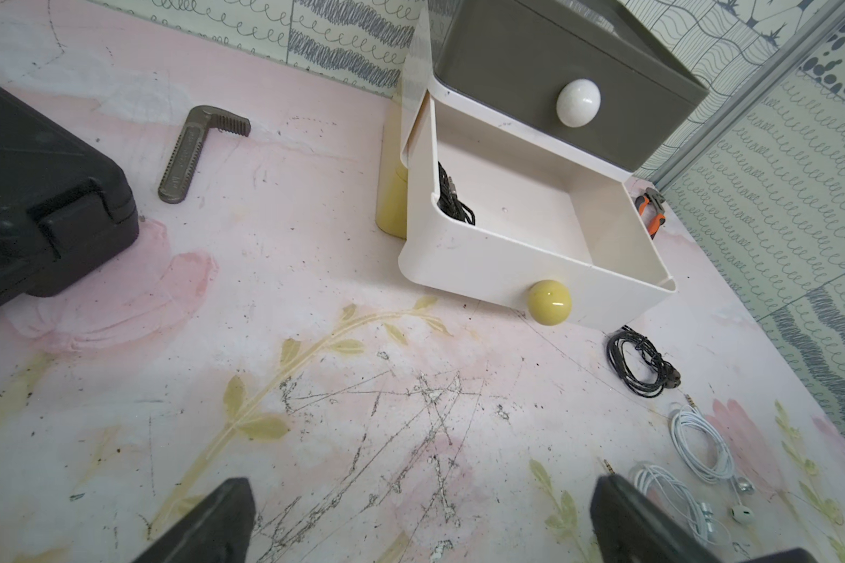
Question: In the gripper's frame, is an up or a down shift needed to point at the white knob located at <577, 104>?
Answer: Up

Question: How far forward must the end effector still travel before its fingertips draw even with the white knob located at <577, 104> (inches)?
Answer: 8.5 inches

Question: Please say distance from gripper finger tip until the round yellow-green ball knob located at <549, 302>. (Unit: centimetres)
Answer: 16.8 centimetres

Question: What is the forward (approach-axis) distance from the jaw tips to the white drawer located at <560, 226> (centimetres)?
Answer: 27.8 centimetres

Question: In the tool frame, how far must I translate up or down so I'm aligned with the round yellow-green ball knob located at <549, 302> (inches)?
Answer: 0.9 inches down

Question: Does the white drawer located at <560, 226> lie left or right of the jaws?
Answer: Right

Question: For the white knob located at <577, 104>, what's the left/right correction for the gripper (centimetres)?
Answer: 10.7 centimetres to the right

